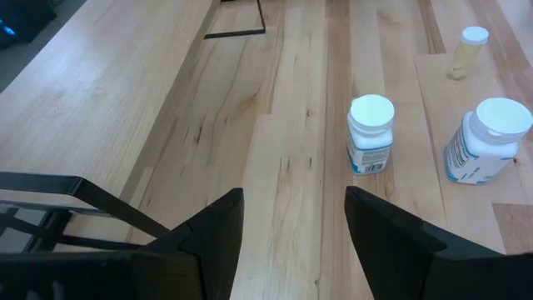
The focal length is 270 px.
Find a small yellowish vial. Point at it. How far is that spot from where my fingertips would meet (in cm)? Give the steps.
Where the fingertips would meet: at (294, 200), depth ≈ 11.0 cm
Small yellowish vial: at (475, 36), depth ≈ 30.3 cm
Ahead = object depth − fingertip depth = 30.3 − 11.0 = 19.3 cm
Right of the fingertips ≈ 22.4 cm
Down from the fingertips ≈ -15.2 cm
Distance = √(ahead² + right² + down²) = √(19.3² + 22.4² + (-15.2)²) = 33.2 cm
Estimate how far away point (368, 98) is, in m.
0.26
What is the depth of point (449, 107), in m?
0.33
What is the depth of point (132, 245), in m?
0.31
